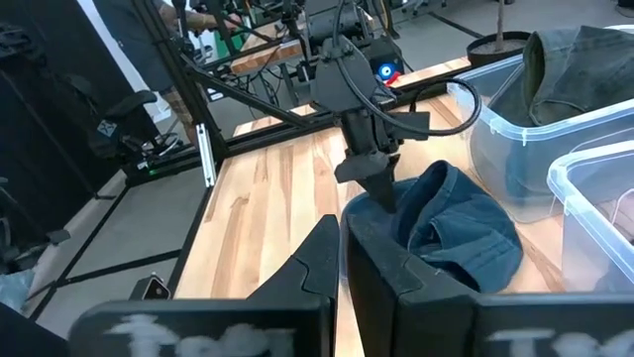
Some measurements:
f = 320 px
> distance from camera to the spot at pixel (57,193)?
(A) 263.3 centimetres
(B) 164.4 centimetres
(A) 263.3 centimetres
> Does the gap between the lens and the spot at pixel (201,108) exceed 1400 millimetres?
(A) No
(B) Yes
(A) No
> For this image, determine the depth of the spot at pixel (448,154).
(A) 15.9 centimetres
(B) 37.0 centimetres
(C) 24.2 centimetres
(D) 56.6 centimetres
(D) 56.6 centimetres
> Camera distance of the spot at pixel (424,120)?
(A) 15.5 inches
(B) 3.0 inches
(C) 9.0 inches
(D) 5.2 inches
(A) 15.5 inches
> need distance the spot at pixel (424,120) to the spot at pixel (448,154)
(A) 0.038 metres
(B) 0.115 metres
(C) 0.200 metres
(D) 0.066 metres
(C) 0.200 metres
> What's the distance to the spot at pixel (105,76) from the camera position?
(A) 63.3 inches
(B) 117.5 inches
(B) 117.5 inches
